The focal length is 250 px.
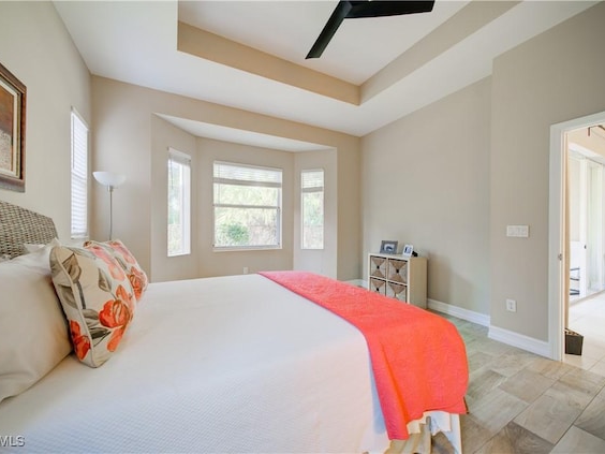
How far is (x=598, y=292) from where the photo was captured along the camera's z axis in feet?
13.5

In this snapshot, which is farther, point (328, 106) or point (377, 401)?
point (328, 106)

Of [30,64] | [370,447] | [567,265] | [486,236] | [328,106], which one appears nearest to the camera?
[370,447]

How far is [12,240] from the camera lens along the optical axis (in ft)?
3.99

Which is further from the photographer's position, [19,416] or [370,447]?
[370,447]

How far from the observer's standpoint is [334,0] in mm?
2170

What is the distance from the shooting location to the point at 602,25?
1.92m

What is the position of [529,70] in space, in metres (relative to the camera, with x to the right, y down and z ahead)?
(2.03, -1.41, 2.30)

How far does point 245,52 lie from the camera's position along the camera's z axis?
8.65 ft

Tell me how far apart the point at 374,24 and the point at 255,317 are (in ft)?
9.26

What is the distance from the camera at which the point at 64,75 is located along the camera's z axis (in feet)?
6.52

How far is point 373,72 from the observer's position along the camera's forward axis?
10.3ft

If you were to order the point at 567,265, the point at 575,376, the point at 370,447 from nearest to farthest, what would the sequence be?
the point at 370,447 → the point at 575,376 → the point at 567,265

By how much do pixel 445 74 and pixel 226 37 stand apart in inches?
93.1

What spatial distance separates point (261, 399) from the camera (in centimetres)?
83

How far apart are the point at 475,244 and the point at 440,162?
3.70 feet

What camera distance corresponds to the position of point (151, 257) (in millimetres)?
2920

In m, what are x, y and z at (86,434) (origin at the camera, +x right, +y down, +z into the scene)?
(-0.56, 0.53, 0.62)

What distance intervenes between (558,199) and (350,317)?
7.15 ft

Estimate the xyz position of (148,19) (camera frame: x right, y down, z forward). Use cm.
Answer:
(-124, -166, 194)

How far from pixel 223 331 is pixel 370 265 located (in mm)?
3116

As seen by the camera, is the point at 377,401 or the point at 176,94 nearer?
the point at 377,401

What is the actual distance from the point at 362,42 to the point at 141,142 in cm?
270
